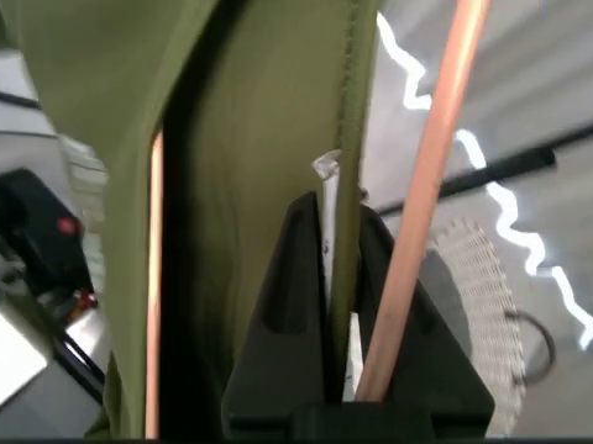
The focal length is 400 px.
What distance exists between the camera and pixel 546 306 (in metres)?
1.490

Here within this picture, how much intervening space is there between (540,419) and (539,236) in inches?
25.12

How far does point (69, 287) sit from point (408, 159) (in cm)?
106.7

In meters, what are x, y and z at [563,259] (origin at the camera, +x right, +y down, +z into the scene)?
(0.994, 0.139, 1.445)

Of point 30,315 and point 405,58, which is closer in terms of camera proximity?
point 30,315

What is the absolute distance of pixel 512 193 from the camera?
1.432 meters

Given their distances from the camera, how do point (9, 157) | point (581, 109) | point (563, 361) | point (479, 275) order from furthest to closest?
point (563, 361) > point (581, 109) > point (479, 275) > point (9, 157)

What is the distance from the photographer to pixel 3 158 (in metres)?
0.717

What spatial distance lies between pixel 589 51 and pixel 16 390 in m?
1.312

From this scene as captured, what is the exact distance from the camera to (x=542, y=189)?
1.336 meters

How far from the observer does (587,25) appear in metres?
0.965

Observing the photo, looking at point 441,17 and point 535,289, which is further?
point 535,289

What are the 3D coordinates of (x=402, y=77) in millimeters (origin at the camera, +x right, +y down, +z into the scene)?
(381, -522, 1414)

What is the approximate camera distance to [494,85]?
4.061ft

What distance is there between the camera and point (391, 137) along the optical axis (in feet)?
4.452

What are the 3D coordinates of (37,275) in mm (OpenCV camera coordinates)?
(-482, 100, 735)

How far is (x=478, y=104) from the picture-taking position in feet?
4.355

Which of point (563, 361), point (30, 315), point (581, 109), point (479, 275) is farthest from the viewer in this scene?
point (563, 361)

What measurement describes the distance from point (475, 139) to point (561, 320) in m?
0.778

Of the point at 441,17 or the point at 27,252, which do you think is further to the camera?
the point at 441,17

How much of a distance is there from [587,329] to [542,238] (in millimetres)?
408

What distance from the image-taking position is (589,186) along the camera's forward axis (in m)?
1.204

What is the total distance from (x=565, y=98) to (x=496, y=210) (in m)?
0.476
